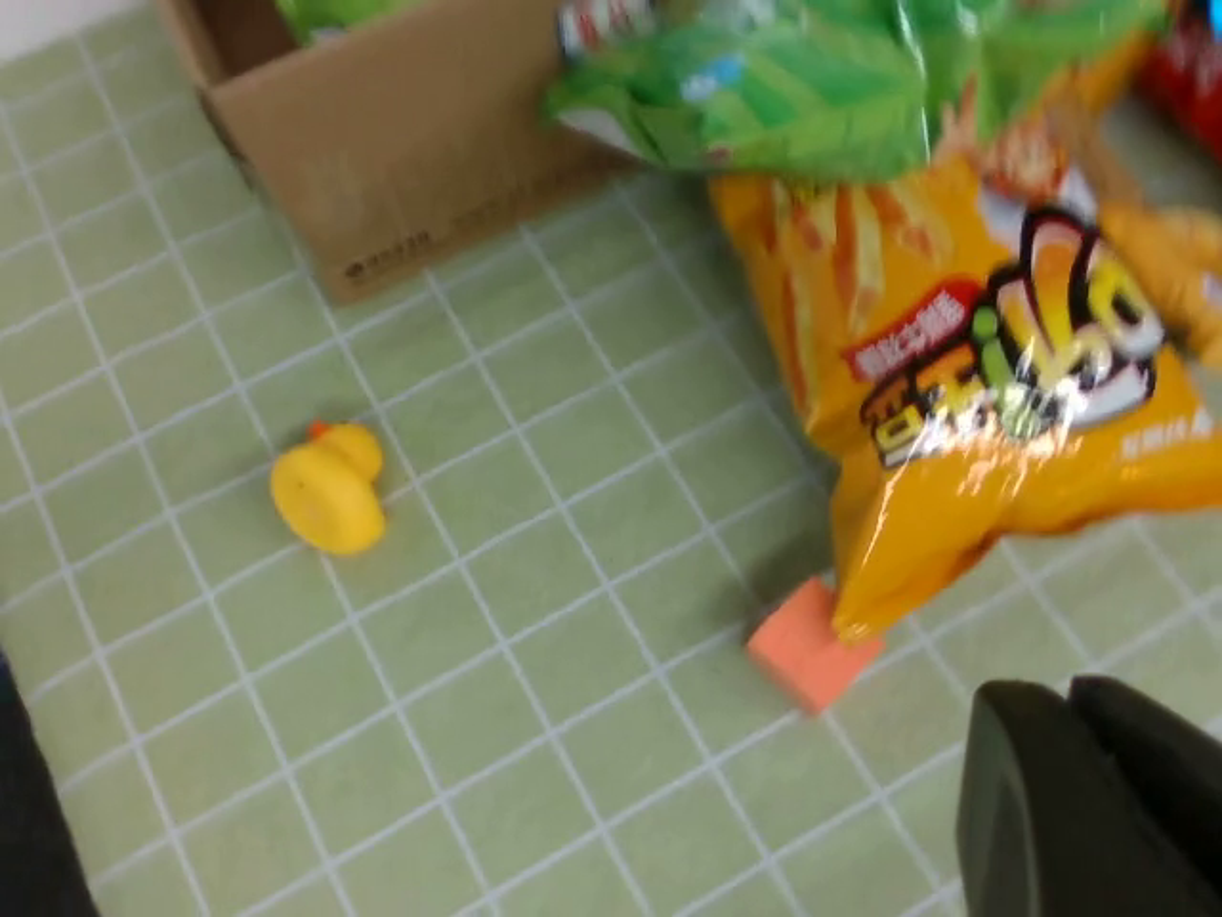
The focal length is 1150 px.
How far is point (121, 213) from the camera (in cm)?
55.0
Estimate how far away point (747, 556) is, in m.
0.467
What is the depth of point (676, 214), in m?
0.528
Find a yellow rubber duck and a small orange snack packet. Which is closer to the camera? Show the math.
Yellow rubber duck: at (325, 476), depth ~ 44.9 cm
Small orange snack packet: at (982, 363), depth ~ 40.3 cm
Compare the depths: 40.3 < 44.9
Closer: small orange snack packet
